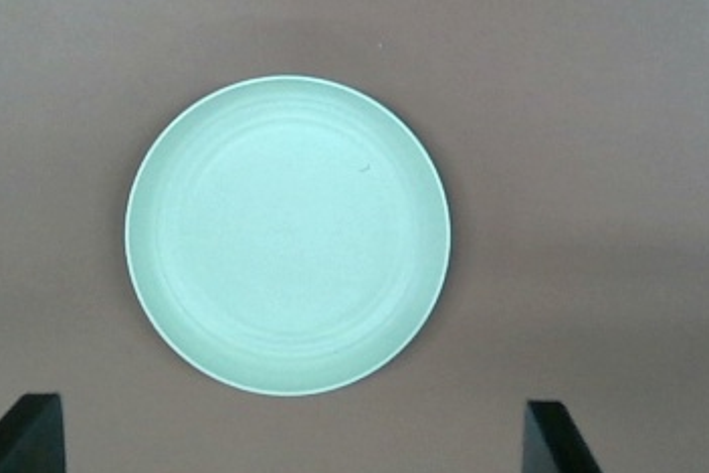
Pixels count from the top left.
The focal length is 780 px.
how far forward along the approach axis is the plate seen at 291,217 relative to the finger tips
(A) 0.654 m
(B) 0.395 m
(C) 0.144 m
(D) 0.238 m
(B)

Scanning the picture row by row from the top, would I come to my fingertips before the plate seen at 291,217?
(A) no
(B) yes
(A)

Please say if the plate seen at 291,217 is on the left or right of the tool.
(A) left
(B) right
(A)

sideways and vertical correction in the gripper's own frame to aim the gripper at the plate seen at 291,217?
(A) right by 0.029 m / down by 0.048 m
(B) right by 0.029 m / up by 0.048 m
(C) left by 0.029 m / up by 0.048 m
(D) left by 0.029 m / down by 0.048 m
(D)

